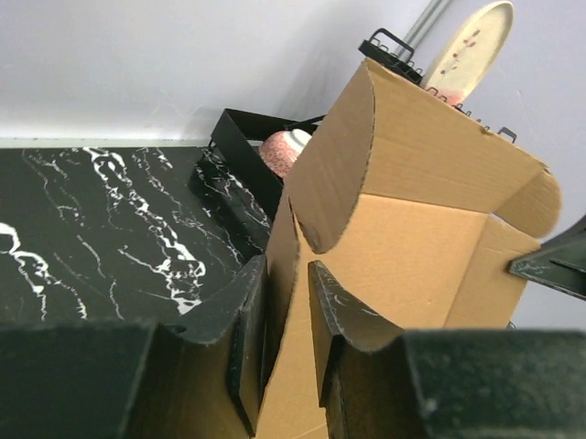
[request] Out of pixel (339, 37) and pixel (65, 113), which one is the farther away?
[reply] pixel (339, 37)
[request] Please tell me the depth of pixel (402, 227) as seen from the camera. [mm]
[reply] roughly 245 mm
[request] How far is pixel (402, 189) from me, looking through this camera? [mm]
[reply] roughly 224 mm
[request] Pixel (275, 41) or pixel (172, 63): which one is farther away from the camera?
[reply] pixel (275, 41)
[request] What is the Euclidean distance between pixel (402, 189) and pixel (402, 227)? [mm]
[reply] roughly 32 mm
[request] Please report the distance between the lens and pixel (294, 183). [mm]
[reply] roughly 148 mm
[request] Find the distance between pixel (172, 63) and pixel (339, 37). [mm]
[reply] roughly 331 mm
